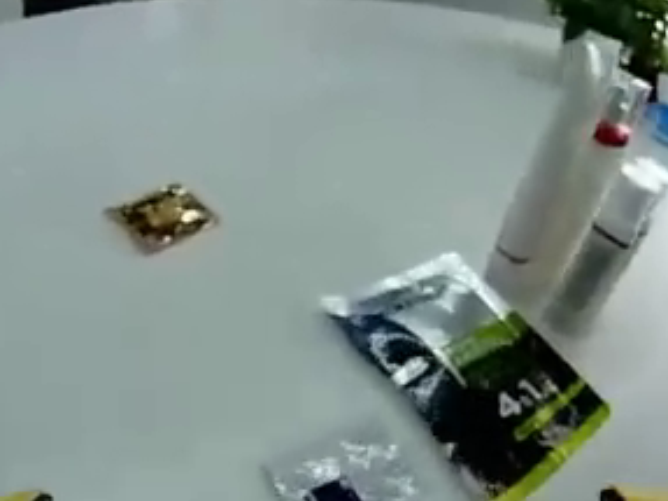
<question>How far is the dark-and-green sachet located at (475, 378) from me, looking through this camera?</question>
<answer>26.3 cm</answer>
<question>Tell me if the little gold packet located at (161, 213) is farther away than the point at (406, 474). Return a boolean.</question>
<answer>True</answer>
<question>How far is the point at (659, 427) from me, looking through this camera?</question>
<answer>25.7 cm</answer>
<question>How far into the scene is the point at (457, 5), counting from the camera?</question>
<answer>263.1 cm</answer>
